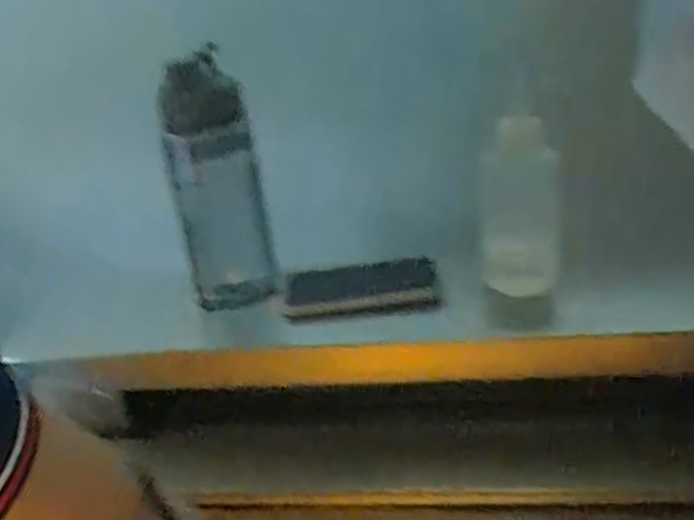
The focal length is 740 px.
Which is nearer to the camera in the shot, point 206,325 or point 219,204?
point 219,204

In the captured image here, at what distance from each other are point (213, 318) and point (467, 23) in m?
0.482

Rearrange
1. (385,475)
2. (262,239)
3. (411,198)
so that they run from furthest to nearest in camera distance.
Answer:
1. (411,198)
2. (262,239)
3. (385,475)

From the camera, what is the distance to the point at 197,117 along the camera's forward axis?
0.687 m

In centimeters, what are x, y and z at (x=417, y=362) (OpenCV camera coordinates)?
(6.7, 9.6, 69.4)

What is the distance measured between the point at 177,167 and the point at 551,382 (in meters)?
0.415

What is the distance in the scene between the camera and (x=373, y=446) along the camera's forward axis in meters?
0.702

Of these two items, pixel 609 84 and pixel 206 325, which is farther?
pixel 206 325

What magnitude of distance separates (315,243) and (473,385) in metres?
0.420

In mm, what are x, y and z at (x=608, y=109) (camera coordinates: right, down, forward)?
(199, -115, 561)

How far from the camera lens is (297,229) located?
105.6 cm

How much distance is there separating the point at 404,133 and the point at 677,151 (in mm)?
255

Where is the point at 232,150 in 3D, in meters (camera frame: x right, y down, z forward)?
(-0.107, -0.102, 0.689)

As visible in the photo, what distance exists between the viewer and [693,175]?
0.655 meters

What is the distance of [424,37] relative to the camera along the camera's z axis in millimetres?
536

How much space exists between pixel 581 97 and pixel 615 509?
1.169 ft

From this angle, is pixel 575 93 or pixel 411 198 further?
pixel 411 198

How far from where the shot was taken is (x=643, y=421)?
2.174ft

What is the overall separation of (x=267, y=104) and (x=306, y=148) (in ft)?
0.253

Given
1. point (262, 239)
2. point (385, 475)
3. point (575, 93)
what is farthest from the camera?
point (262, 239)

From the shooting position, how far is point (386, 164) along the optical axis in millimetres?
827

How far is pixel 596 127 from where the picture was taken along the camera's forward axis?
1.952ft

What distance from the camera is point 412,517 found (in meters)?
0.667
